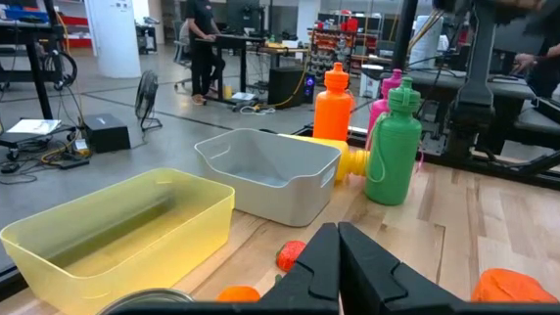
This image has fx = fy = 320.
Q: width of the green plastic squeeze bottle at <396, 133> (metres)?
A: Approx. 0.069 metres
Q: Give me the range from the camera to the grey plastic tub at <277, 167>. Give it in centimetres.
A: Approx. 55.7 centimetres
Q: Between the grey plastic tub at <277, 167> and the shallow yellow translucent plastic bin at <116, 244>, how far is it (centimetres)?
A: Approx. 27.3 centimetres
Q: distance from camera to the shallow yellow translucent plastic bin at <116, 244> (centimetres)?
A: Approx. 36.2 centimetres
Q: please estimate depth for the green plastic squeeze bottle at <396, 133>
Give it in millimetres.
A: Approx. 466 millimetres
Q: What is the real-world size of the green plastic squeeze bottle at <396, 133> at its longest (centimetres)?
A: Approx. 19.4 centimetres
